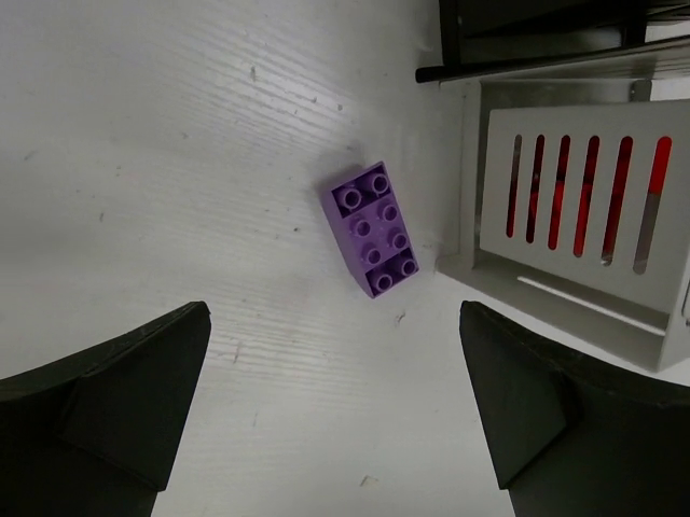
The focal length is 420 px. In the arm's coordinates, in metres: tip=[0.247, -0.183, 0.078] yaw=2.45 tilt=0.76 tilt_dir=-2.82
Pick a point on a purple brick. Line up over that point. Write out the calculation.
Purple brick: at (360, 205)
Where the gripper would land: (272, 264)
Error right in the image ≈ 0.040 m
Error up in the image ≈ 0.028 m
Image right, in the arm's axes = (cos(yaw), sin(yaw)) = (cos(2.45), sin(2.45)) = (-0.770, 0.638)
Image up, in the arm's axes = (-sin(yaw), cos(yaw)) = (-0.638, -0.770)
Move = error right * image right + error up * image up = 0.040 * (-0.770, 0.638) + 0.028 * (-0.638, -0.770) = (-0.049, 0.004) m
Goal = tip + move = (0.247, -0.183) + (-0.049, 0.004) = (0.198, -0.179) m
Length of the move = sqrt((-0.049)^2 + 0.004^2) = 0.049 m
Lined up before moving (within 0.02 m)? 0.049 >= 0.02, so no
